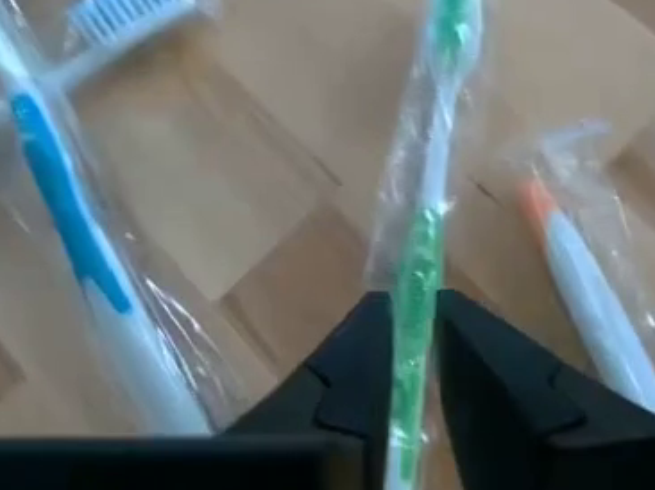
The gap from the gripper tips to the green toothbrush @ 417,274 is around 3 cm.
Measured at the fingertips, my distance to the blue toothbrush @ 52,158 is 9 cm.
